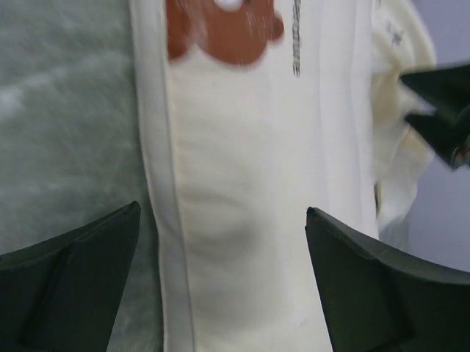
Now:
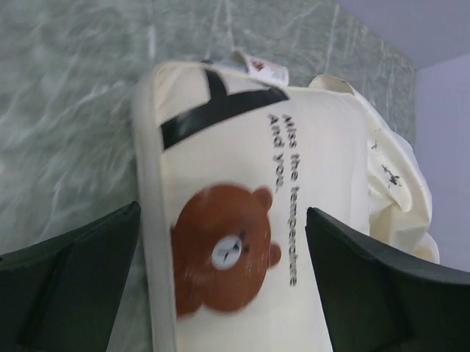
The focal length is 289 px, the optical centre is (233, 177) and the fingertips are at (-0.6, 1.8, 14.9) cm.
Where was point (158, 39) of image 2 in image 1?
out of view
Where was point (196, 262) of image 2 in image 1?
out of view
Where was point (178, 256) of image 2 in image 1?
out of view
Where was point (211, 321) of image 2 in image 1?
[209, 69]
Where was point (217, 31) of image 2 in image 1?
out of view
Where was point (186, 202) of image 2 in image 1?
out of view
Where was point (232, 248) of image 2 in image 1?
out of view
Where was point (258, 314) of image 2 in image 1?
[257, 88]
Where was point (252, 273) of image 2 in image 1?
[253, 32]
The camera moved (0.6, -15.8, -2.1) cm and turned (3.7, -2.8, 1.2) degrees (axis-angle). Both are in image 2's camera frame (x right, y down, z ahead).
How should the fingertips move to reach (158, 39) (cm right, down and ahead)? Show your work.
Same point in image 1: out of view, so can't triangulate
Estimated depth ≈ 27.3 cm
Right of the camera ≈ -7.2 cm
Down from the camera ≈ -13.3 cm
Offset = (right, down, depth) - fingertips = (-7.2, -13.3, 27.3) - (-0.6, 1.8, 14.9) = (-6.6, -15.1, 12.4) cm
Between the fingers? no
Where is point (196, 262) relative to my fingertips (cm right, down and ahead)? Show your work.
Same point in image 1: out of view, so can't triangulate
Estimated depth ≈ 19.1 cm
Right of the camera = (x - centre x) · depth / focal length = (196 - 233) · 19.1 / 289 = -2.4 cm
Down from the camera = (y - centre y) · depth / focal length = (262 - 177) · 19.1 / 289 = 5.6 cm
Offset = (right, down, depth) - fingertips = (-2.4, 5.6, 19.1) - (-0.6, 1.8, 14.9) = (-1.8, 3.8, 4.2) cm
Between the fingers? no
